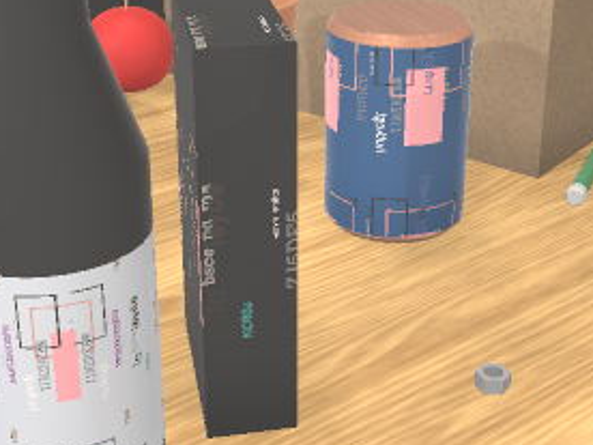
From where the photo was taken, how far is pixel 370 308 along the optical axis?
20.58 inches

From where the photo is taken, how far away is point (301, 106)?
752mm

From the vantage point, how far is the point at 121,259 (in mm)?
322

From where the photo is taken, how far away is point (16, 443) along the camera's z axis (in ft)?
1.106

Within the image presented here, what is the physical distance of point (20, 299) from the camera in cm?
31.5

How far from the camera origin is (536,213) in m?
0.612

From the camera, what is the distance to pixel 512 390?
1.519 ft
